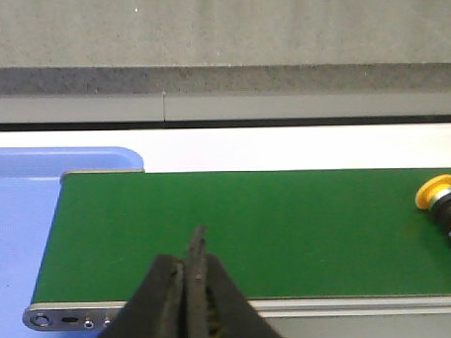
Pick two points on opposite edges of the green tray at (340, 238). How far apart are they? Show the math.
True size: about 32.4 cm
Edge pixels: (46, 251), (450, 247)
Size in pixels = sqrt((450 - 46)^2 + (251 - 247)^2) = 404 px
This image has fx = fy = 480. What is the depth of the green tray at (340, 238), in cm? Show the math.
Distance = focal length * true size / size in pixels = 480 * 32.4 / 404 = 38.5 cm
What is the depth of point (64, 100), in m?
0.62
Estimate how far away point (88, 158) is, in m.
0.55
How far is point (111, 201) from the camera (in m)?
0.43
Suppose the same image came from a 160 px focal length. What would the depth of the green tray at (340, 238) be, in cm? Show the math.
Distance = focal length * true size / size in pixels = 160 * 32.4 / 404 = 12.8 cm
